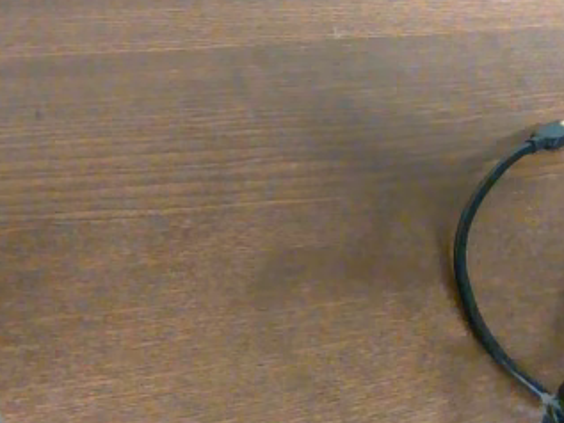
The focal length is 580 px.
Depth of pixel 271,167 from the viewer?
29.4 cm
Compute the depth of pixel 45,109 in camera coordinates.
30.1 cm
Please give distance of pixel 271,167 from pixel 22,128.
12.9 cm
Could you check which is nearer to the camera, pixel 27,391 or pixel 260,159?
pixel 27,391
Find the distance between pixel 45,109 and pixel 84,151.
3.6 cm
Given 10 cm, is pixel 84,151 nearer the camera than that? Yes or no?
no
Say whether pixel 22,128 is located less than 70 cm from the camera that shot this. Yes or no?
yes
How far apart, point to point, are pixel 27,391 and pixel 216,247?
9.8 cm
